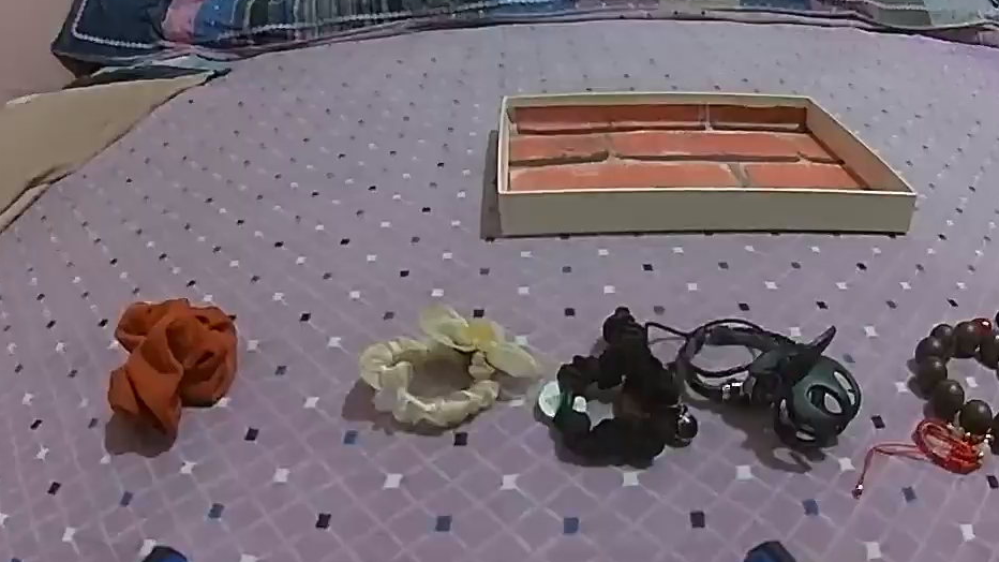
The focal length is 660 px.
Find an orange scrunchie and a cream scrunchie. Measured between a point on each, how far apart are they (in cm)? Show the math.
Orange scrunchie: at (178, 343), depth ≈ 31.6 cm
Cream scrunchie: at (475, 343), depth ≈ 33.0 cm
Difference in the image plane ≈ 15.1 cm
Depth difference = 33.0 − 31.6 = 1.4 cm
Total distance = √(difference in the image plane² + depth difference²) = √(15.1² + 1.4²) = 15.2 cm
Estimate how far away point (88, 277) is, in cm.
49.6
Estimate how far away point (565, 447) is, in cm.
30.2
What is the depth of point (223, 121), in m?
0.803
